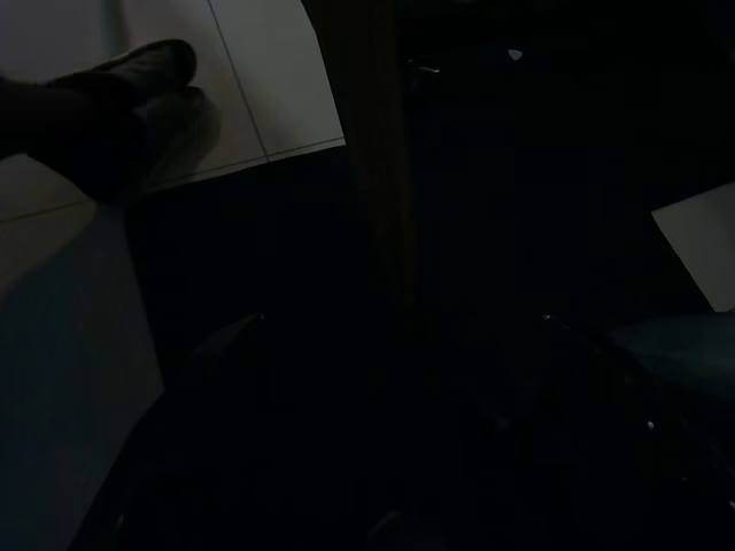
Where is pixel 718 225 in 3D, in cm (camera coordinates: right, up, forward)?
(74.4, 11.3, 96.2)

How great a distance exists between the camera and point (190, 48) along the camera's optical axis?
791mm

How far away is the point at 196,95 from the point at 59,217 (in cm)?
31.8

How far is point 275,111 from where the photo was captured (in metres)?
0.906

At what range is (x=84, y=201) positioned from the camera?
0.786 meters

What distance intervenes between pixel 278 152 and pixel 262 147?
0.033 metres

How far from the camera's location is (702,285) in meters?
0.910

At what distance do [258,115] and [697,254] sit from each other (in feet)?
3.052

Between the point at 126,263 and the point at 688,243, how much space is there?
3.549 ft

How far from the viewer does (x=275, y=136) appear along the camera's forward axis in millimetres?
887

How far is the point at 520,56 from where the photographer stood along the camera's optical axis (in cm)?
105.2

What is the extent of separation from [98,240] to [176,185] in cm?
16.0

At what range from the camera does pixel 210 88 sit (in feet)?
2.960

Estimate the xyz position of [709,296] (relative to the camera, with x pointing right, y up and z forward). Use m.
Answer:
(0.680, -0.035, 0.903)

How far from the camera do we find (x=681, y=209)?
96.6cm

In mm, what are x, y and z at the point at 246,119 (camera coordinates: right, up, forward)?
(-233, 309, 895)

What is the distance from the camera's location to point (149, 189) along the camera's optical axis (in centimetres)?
81.4

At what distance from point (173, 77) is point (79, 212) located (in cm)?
28.4
